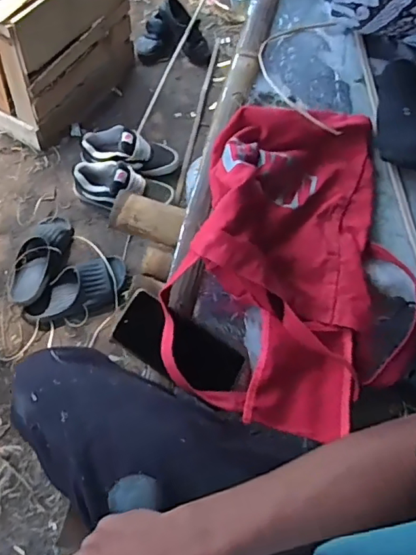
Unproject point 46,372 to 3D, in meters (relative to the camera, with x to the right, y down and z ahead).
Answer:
(-0.194, 0.109, 0.593)

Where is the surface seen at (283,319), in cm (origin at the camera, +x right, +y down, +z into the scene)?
(9.2, 4.7, 66.7)

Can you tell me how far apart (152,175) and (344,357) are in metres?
0.802

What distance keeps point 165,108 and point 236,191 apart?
95.4 centimetres

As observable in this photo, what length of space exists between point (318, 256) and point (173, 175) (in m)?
0.747

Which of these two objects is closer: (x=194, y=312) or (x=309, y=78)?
(x=194, y=312)

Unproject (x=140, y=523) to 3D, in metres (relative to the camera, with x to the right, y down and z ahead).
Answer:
(-0.058, 0.194, 0.433)

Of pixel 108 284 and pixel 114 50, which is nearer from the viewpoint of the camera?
pixel 108 284

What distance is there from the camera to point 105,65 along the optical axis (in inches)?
56.63

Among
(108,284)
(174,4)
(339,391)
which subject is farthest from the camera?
(174,4)

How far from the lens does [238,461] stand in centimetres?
55.8

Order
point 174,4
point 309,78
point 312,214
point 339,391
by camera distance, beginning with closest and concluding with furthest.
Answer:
point 339,391 < point 312,214 < point 309,78 < point 174,4

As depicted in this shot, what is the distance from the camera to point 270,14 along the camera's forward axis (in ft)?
2.869

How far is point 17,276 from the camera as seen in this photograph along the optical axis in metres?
1.161

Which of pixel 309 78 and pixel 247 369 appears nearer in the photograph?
pixel 247 369

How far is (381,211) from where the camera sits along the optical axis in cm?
78.7

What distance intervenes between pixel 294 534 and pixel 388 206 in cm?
53.8

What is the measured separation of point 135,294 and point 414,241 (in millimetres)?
415

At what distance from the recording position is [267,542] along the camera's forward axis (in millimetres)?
384

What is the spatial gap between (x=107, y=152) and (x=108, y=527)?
102.7cm

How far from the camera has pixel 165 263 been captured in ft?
2.328

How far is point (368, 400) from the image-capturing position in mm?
679

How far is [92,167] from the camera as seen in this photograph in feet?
4.088
